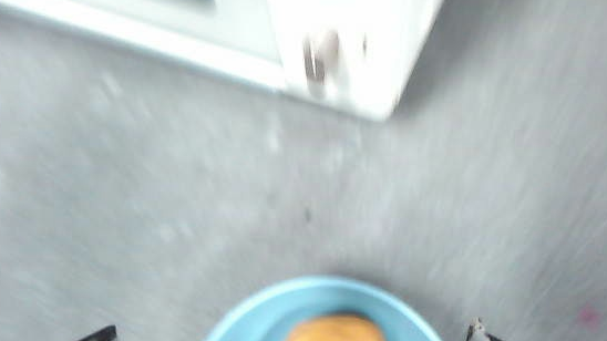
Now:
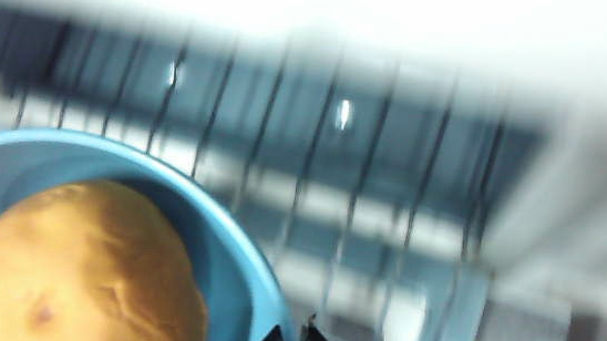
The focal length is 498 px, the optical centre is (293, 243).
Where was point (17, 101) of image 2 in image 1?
out of view
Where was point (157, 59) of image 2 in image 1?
out of view
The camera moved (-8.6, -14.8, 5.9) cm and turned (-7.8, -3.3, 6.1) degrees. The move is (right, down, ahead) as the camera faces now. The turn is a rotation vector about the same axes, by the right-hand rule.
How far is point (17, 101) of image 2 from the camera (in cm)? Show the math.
Same point in image 1: out of view, so can't triangulate
Depth: about 26.9 cm
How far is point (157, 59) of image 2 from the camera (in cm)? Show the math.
Same point in image 1: out of view, so can't triangulate
Depth: about 29.0 cm
